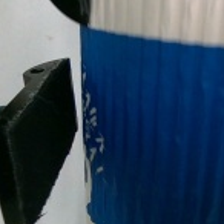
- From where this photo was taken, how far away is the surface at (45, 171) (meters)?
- 0.082 m.
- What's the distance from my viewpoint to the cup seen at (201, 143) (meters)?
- 0.062 m.
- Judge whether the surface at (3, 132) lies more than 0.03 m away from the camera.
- Yes.
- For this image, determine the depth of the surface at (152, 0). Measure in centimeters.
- 5.9 cm.
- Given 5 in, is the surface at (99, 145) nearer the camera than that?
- Yes.
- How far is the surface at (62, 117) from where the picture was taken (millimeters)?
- 91 mm.
